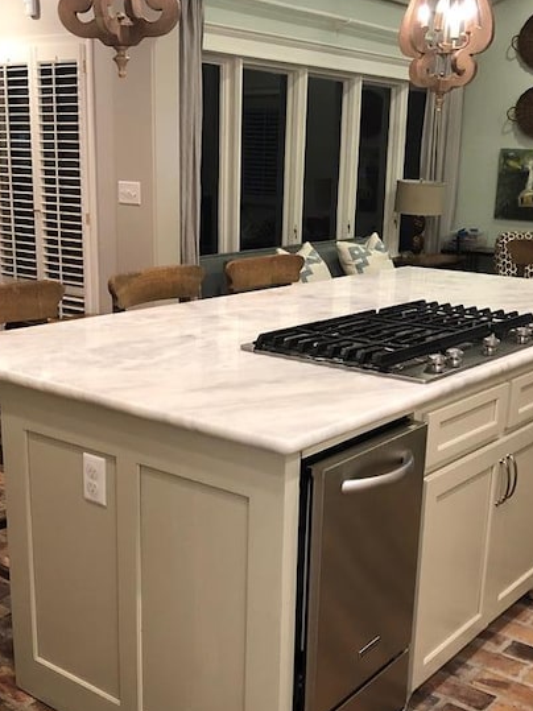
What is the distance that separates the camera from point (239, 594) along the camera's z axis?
6.44 ft

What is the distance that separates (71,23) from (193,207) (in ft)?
10.00

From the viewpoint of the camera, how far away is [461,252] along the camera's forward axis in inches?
323

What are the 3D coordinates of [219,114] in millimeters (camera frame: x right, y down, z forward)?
(-316, -1615, 6341)

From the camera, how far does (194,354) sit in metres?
2.50

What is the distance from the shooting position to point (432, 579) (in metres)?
2.44

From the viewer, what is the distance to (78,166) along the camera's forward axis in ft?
19.0

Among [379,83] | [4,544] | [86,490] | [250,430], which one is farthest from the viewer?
[379,83]

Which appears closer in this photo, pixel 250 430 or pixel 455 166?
pixel 250 430

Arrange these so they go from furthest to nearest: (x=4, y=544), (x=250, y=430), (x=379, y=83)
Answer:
(x=379, y=83) > (x=4, y=544) > (x=250, y=430)

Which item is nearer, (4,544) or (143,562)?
(143,562)

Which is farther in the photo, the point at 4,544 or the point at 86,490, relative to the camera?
the point at 4,544

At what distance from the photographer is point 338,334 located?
2.64 metres

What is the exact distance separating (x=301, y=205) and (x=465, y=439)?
4889 mm

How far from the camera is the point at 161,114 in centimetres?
538

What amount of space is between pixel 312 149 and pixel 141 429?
554 cm

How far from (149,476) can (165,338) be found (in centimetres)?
72

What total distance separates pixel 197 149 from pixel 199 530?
384 centimetres

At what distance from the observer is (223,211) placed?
647cm

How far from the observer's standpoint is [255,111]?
669cm

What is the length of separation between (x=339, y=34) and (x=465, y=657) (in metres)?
5.44

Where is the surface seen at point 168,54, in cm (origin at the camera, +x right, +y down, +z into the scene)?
(-55, -169, 533)

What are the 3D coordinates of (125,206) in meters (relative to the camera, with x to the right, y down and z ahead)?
(-0.84, -0.89, 5.62)
